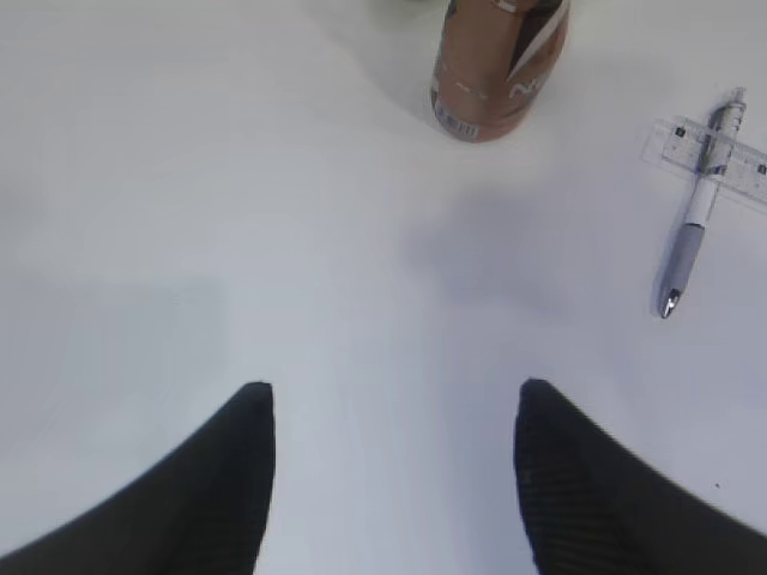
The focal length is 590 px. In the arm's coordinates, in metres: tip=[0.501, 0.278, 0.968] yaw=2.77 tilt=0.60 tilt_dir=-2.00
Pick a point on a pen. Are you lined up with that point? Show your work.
Pen: at (694, 216)
Spot straight below the gripper: (374, 414)
Gap right in the image ≈ 0.177 m
Gap up in the image ≈ 0.109 m
Image right, in the arm's axes = (cos(yaw), sin(yaw)) = (cos(2.77), sin(2.77)) = (-0.932, 0.363)
Image up, in the arm's axes = (-sin(yaw), cos(yaw)) = (-0.363, -0.932)
Move = gap right × image right + gap up × image up = 0.177 × (-0.932, 0.363) + 0.109 × (-0.363, -0.932) = (-0.205, -0.037) m
New position = tip + move = (0.501, 0.278) + (-0.205, -0.037) = (0.296, 0.241) m
Distance to move = √((-0.205)² + (-0.037)²) = 0.208 m
Lined up (within 0.02 m)? 0.208 ≥ 0.02, so no
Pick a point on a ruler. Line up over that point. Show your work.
Ruler: at (748, 167)
Spot straight below the gripper: (374, 414)
Gap right in the image ≈ 0.216 m
Gap up in the image ≈ 0.141 m
Image right, in the arm's axes = (cos(yaw), sin(yaw)) = (cos(2.77), sin(2.77)) = (-0.932, 0.363)
Image up, in the arm's axes = (-sin(yaw), cos(yaw)) = (-0.363, -0.932)
Move = gap right × image right + gap up × image up = 0.216 × (-0.932, 0.363) + 0.141 × (-0.363, -0.932) = (-0.252, -0.053) m
New position = tip + move = (0.501, 0.278) + (-0.252, -0.053) = (0.249, 0.225) m
Distance to move = √((-0.252)² + (-0.053)²) = 0.258 m
Lined up before moving (within 0.02 m)? 0.258 ≥ 0.02, so no
